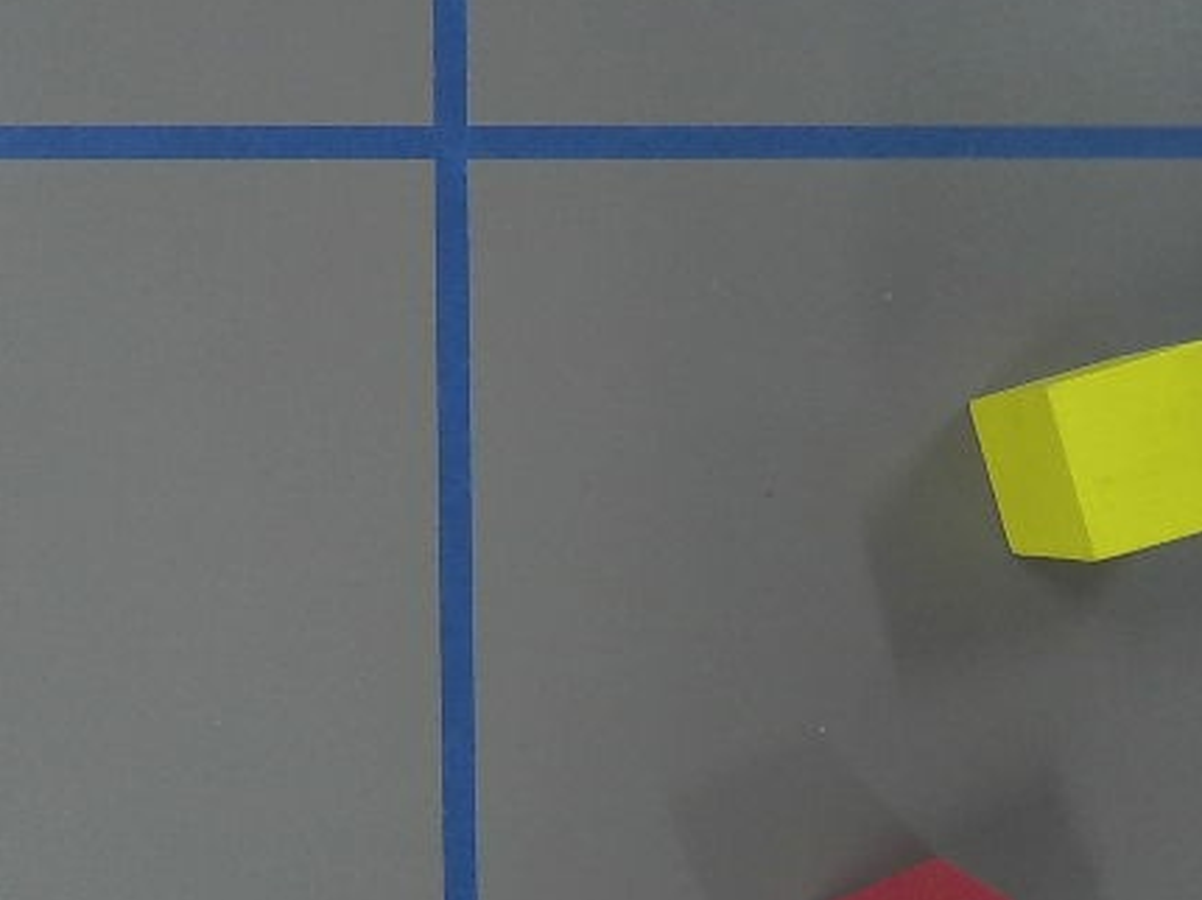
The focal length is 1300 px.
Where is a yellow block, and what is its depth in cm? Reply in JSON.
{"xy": [1125, 454], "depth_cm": 34.5}
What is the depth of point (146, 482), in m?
0.386
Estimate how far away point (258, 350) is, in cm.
38.8
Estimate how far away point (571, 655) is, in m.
0.390
